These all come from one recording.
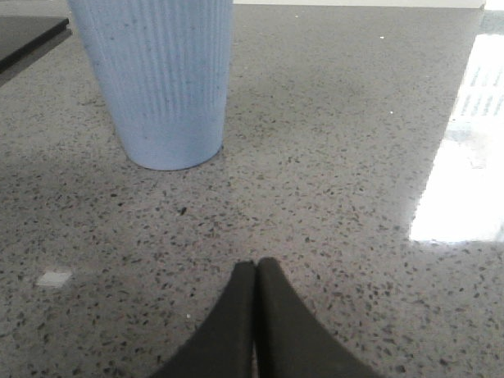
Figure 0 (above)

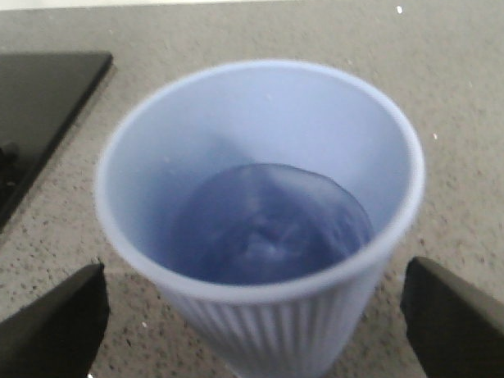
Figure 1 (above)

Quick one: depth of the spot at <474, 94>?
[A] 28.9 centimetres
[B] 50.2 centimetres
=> [A]
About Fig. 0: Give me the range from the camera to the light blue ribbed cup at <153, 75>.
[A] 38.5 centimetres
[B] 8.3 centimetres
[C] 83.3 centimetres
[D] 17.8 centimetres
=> [D]
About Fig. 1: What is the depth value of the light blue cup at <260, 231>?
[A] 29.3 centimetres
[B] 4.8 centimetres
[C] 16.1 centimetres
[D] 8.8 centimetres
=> [C]
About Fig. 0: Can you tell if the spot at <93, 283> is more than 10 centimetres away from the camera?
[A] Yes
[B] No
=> [A]
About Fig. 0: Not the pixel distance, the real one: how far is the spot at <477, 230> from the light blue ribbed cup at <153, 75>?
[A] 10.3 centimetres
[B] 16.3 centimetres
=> [B]
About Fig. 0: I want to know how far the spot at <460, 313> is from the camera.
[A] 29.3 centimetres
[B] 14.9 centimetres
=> [B]
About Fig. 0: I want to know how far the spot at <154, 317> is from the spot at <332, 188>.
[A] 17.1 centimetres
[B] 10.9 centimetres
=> [B]
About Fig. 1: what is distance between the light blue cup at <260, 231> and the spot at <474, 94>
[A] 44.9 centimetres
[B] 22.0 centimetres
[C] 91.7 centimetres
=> [B]
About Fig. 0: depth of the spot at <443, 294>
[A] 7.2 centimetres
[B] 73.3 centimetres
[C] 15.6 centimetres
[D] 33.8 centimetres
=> [C]
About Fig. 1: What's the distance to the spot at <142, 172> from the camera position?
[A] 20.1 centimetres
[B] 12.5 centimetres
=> [B]
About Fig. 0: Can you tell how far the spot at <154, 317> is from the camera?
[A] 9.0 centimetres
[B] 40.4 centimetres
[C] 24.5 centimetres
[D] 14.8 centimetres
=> [D]
